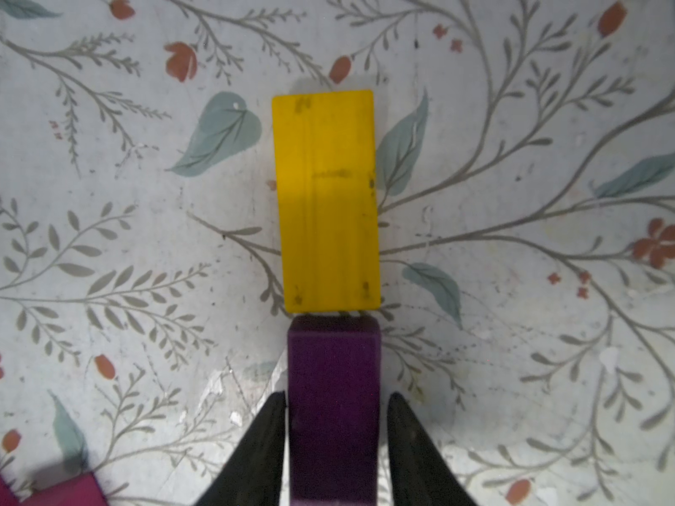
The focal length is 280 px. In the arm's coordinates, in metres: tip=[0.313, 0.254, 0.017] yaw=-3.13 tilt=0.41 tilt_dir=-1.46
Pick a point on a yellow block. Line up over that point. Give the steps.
Yellow block: pixel (328, 201)
Spot straight below the gripper: (340, 410)
Error right in the picture ~ -0.003 m
Error up in the picture ~ 0.064 m
Picture right, in the arm's axes = (cos(yaw), sin(yaw)) = (cos(-3.13), sin(-3.13)) = (-1.000, -0.012)
Picture up, in the arm's axes = (-sin(yaw), cos(yaw)) = (0.012, -1.000)
Move = error right * picture right + error up * picture up = -0.003 * (-1.000, -0.012) + 0.064 * (0.012, -1.000) = (0.004, -0.064) m
New position = tip + move = (0.313, 0.254) + (0.004, -0.064) = (0.317, 0.190) m
Length of the move = sqrt(0.004**2 + (-0.064)**2) = 0.064 m
Lined up already (within 0.02 m)? 0.064 >= 0.02, so no
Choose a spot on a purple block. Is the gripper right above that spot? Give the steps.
Purple block: pixel (333, 403)
Spot straight below the gripper: (340, 410)
Error right in the picture ~ -0.001 m
Error up in the picture ~ 0.006 m
Picture right, in the arm's axes = (cos(yaw), sin(yaw)) = (cos(-3.13), sin(-3.13)) = (-1.000, -0.012)
Picture up, in the arm's axes = (-sin(yaw), cos(yaw)) = (0.012, -1.000)
Move = error right * picture right + error up * picture up = -0.001 * (-1.000, -0.012) + 0.006 * (0.012, -1.000) = (0.001, -0.006) m
New position = tip + move = (0.313, 0.254) + (0.001, -0.006) = (0.314, 0.248) m
Length of the move = sqrt(0.001**2 + (-0.006)**2) = 0.006 m
Lined up (within 0.02 m)? 0.006 < 0.02, so yes
